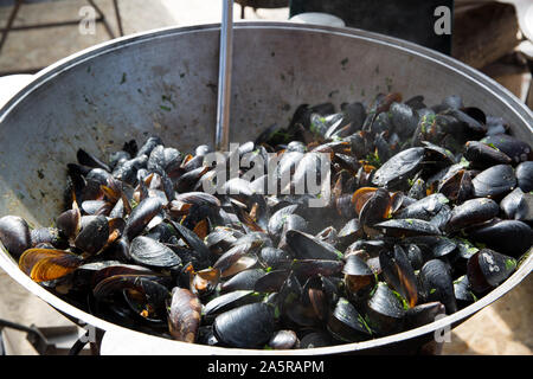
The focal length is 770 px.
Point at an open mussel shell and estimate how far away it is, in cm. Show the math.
Location: (137, 286)
Opposite edges: (96, 284), (167, 297)
Apparent size = sqrt((167 - 96)^2 + (297 - 284)^2) = 72 px
Actual size: about 6.5 cm
Distance = focal length * actual size / apparent size = 770 * 6.5 / 72 = 69.5 cm
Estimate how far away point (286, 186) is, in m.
0.815
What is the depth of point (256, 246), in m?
0.740
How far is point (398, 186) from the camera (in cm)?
82.5
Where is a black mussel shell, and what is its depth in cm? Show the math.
Location: (408, 227)
Opposite edges: (374, 226), (440, 231)
Apparent size = sqrt((440 - 374)^2 + (231 - 226)^2) = 66 px
Actual size: about 6.2 cm
Distance = focal length * actual size / apparent size = 770 * 6.2 / 66 = 72.3 cm
